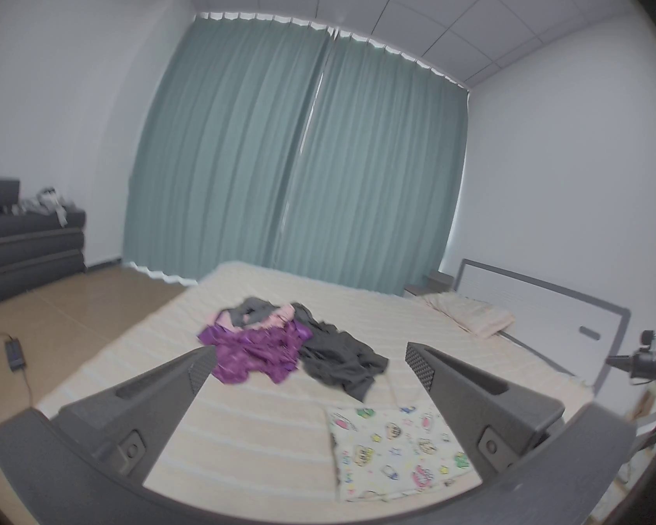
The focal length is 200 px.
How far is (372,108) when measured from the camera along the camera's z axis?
1.583 m

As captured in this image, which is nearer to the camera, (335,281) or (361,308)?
(361,308)

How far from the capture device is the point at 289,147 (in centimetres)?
154.6

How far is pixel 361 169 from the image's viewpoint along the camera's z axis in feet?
5.558

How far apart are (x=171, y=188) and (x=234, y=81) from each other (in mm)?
1165

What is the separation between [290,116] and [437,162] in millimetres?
1506

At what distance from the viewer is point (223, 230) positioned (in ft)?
5.307

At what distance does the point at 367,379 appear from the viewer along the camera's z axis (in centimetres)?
52.5

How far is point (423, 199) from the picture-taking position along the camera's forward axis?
6.118 feet

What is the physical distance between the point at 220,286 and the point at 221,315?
1.115ft

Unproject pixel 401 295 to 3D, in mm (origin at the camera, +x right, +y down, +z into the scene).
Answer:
(779, 357, 2093)

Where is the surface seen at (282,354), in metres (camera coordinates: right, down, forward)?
(-0.127, 0.261, 0.537)

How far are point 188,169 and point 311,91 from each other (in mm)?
1330

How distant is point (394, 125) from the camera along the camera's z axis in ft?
5.419

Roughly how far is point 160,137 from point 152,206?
26.65 inches

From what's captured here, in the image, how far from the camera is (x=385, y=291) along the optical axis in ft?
6.573

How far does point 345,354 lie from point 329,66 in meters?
2.277

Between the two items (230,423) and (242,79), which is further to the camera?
(242,79)

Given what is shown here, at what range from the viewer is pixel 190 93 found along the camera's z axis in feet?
4.106

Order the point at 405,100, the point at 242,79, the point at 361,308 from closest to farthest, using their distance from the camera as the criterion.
the point at 361,308 < the point at 242,79 < the point at 405,100

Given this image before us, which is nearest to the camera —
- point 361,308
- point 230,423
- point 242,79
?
point 230,423

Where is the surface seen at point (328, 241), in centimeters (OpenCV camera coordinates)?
(0.0, -18.8, 178.6)

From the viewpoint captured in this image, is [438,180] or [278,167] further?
[438,180]
